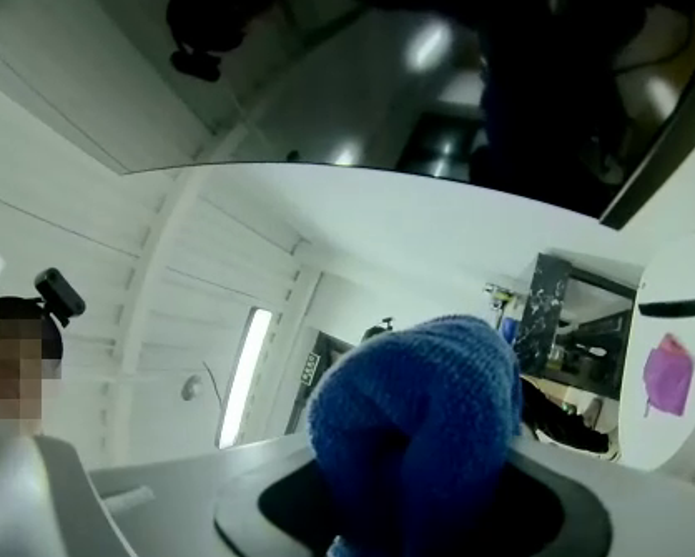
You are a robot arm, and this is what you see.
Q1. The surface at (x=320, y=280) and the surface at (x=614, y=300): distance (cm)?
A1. 269.4

